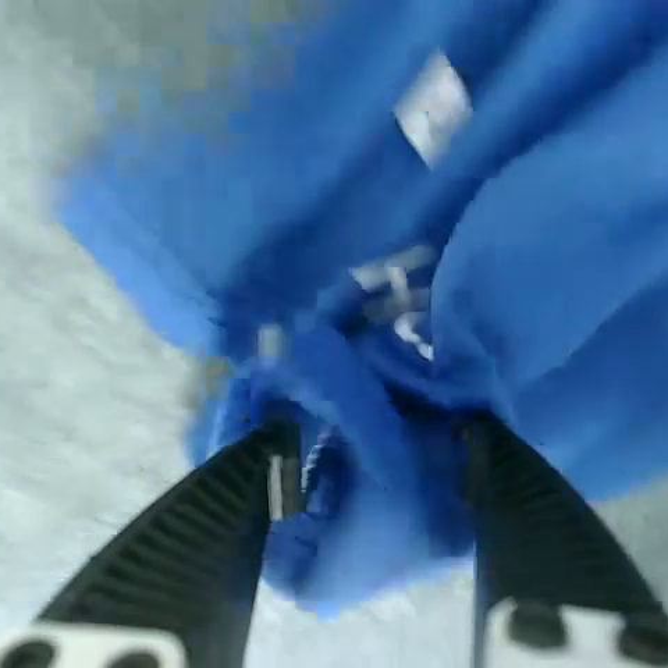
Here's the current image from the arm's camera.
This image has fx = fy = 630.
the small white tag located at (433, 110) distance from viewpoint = 12 cm.
